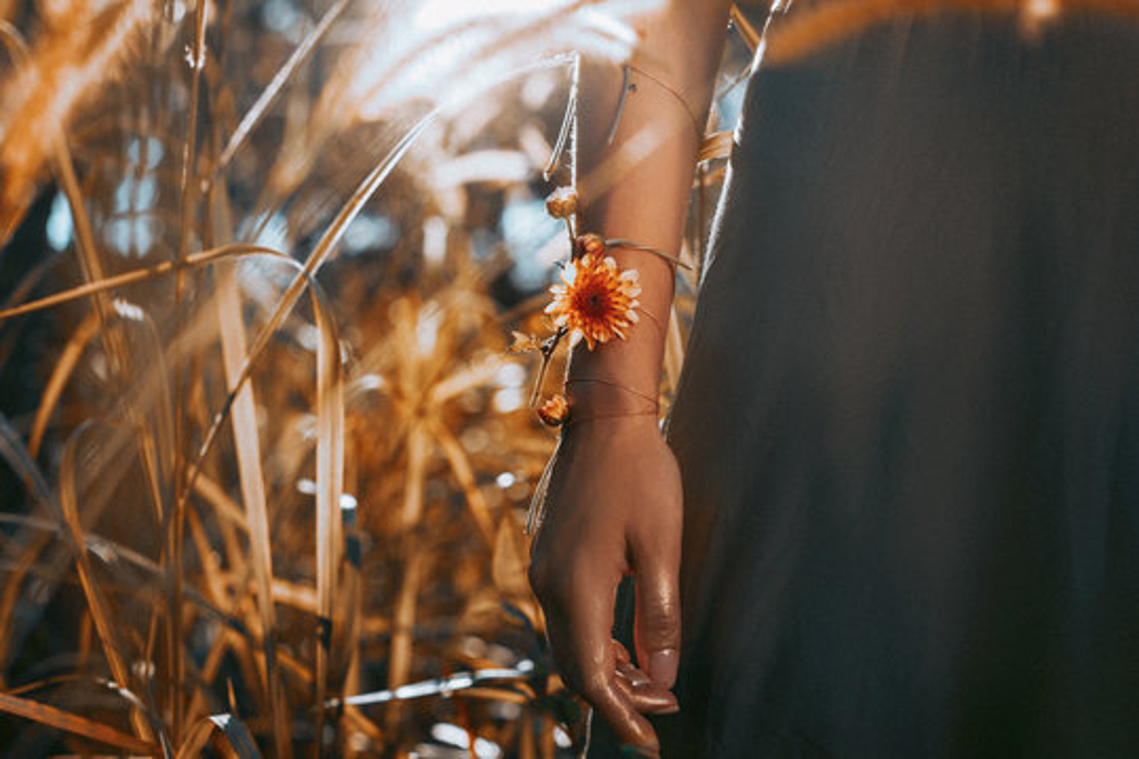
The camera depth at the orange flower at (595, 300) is 0.639 m.
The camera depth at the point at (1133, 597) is 0.588 m.
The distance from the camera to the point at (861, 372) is 0.617 m.
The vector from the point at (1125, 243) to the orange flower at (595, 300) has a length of 0.248 m.
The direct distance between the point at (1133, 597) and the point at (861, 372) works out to 0.158 m.
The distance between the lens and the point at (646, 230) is 0.656 m.
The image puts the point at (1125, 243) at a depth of 0.601 m.
